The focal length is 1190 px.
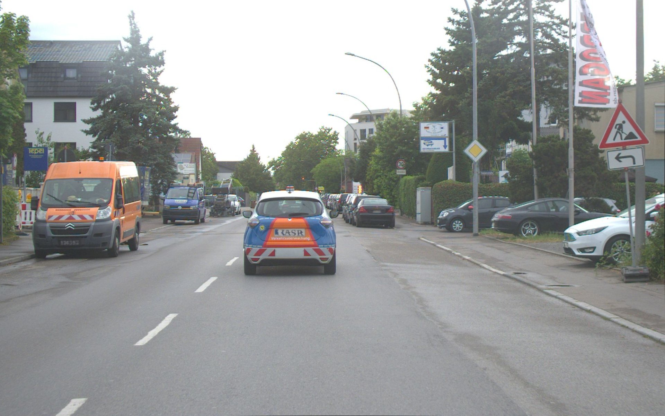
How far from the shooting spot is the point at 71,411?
829 cm

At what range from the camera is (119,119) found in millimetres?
71883

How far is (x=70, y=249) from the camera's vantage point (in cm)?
2944

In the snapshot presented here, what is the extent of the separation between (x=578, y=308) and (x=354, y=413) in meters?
8.35

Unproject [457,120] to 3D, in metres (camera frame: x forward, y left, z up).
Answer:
(52.16, -5.61, 3.62)

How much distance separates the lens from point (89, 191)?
103 ft

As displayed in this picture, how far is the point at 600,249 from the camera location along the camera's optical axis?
2322 cm

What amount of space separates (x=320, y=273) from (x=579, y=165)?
2089 centimetres

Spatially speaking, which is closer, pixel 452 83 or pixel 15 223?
pixel 15 223

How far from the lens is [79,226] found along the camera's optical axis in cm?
2912

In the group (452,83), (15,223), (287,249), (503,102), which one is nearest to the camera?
(287,249)

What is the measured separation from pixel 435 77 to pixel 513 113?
39.7ft

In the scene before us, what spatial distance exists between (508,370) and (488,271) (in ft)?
42.8

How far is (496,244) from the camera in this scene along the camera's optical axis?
105 ft

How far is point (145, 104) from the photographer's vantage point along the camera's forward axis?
72358 mm

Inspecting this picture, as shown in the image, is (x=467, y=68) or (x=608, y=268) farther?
(x=467, y=68)

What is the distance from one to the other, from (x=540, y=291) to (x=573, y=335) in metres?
5.95

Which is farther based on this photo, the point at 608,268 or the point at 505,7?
the point at 505,7

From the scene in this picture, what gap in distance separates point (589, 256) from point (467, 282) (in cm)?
614

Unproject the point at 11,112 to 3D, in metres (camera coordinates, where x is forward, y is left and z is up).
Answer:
(32.82, 8.83, 2.51)

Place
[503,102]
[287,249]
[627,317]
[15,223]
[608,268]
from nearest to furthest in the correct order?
[627,317] → [287,249] → [608,268] → [15,223] → [503,102]

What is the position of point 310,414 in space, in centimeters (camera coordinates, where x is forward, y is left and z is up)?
(818, 13, -144)

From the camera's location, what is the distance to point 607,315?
49.1 ft
